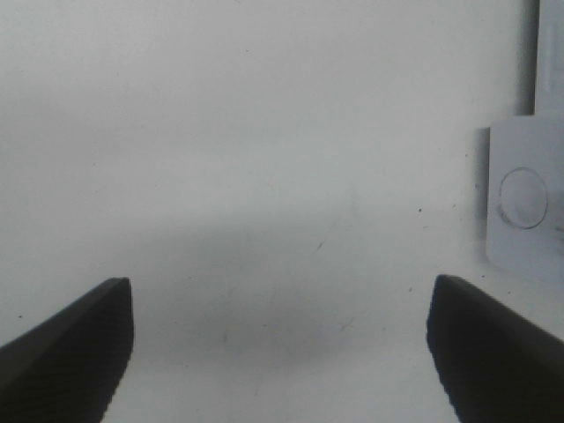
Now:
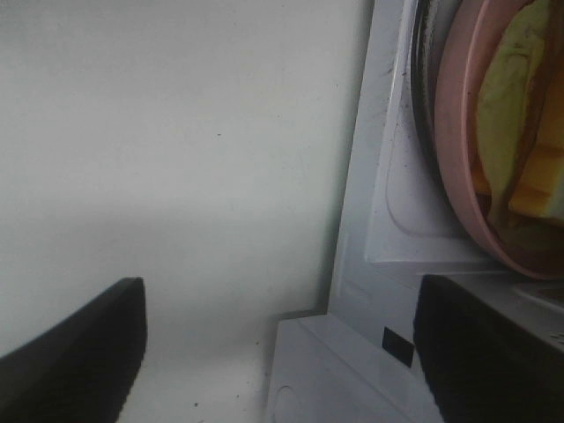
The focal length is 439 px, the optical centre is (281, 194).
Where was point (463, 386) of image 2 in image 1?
on the gripper
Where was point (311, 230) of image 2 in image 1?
[505, 40]
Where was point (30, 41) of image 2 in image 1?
out of view
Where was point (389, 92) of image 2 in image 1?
out of view
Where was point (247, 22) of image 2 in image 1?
out of view
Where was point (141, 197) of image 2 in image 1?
[357, 12]
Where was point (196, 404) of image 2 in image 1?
[418, 210]
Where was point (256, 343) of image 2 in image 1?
[465, 154]
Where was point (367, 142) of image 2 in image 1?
out of view
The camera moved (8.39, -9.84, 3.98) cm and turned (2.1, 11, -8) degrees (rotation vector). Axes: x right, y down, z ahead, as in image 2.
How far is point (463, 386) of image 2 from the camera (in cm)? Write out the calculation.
Match in image 1: it moves with the camera, so can't triangulate
Estimated depth: about 9.6 cm
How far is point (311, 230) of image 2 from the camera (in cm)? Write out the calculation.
Match in image 1: (505, 40)
Lens distortion: small
With the camera's turn undone = (505, 40) rotated by (-2.1, -11, 8) degrees = (422, 93)
Disparity in y = 93 - 230 = -137 px
Pixels from centre = 93 - 194 = -101 px
Depth = (focal length * move down - pixels from centre * move ahead) / disparity = (439 * (-9.84) - (-101) * 3.98) / (-137) = (-4319.76 - (-401.98)) / (-137) = -3917.78 / (-137) = 28.6 cm
